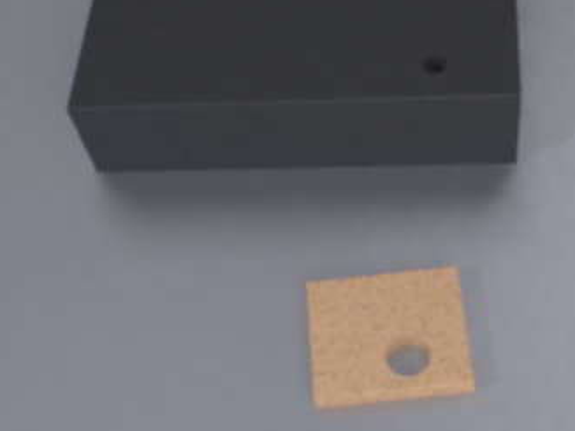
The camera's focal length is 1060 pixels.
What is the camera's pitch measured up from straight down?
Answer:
36 degrees
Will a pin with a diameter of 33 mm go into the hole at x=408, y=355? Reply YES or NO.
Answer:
NO
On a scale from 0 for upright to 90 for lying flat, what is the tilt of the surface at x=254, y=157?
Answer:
0 degrees
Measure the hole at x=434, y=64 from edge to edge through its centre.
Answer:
11 mm
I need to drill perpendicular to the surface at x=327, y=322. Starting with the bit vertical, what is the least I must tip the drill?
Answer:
0 degrees
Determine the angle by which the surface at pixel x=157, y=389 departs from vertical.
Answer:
90 degrees
